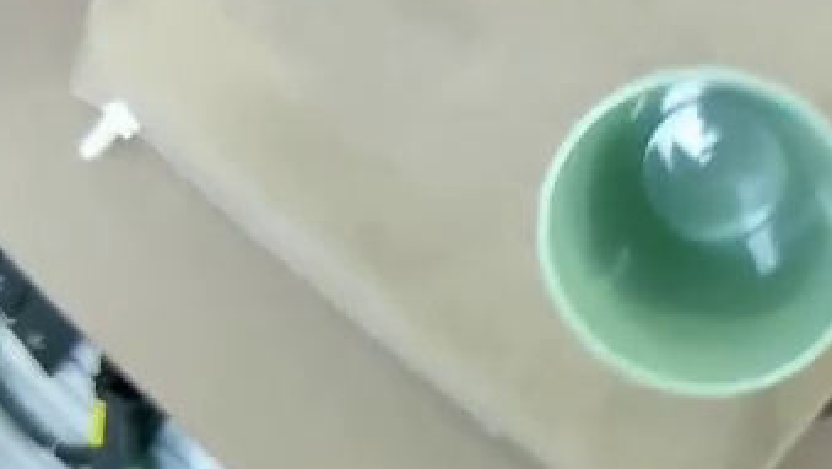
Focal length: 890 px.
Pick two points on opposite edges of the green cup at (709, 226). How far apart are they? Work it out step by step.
Actual size ≈ 8.6 cm
Edge pixels: (616, 366), (796, 97)
Apparent size = sqrt((796 - 616)^2 + (366 - 97)^2) = 324 px
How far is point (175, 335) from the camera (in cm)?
46.8
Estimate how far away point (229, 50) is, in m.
0.394
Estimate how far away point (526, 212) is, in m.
0.396
